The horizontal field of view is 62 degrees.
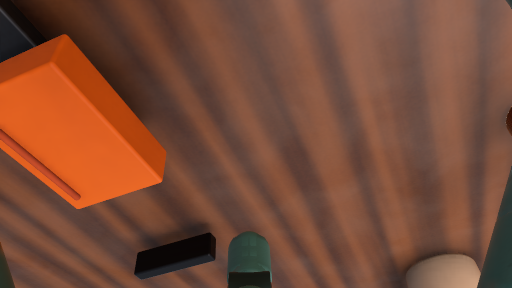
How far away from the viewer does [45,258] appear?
39.4 centimetres

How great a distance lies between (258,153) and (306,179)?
4.8cm

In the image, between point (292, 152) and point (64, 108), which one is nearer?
point (64, 108)

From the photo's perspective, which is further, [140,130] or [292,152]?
[292,152]

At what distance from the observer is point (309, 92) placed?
0.881 ft

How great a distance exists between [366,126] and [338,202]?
86mm

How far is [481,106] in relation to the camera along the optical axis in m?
0.28

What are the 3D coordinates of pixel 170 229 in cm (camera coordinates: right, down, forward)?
(-7.4, 7.4, 36.9)

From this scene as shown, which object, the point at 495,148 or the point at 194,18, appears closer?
the point at 194,18

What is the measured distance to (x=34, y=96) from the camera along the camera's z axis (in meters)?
0.20

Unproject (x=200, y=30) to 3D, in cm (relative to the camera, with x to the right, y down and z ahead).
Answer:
(-3.0, -6.2, 23.4)

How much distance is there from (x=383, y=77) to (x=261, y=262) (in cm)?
14.5

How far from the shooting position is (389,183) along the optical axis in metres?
0.34

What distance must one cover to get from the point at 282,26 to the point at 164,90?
0.269 ft

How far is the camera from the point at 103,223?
1.177ft

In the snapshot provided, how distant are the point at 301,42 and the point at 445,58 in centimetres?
8.8

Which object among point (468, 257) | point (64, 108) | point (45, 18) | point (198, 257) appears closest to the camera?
point (64, 108)

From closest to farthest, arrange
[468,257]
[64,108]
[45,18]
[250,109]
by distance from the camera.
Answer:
[64,108] → [45,18] → [250,109] → [468,257]

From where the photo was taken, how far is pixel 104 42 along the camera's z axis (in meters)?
0.24

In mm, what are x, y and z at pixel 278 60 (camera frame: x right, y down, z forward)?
(13, -49, 250)

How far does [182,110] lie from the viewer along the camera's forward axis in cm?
27.4

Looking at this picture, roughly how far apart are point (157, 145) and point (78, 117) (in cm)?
5.4

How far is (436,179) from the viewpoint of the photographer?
0.34 metres
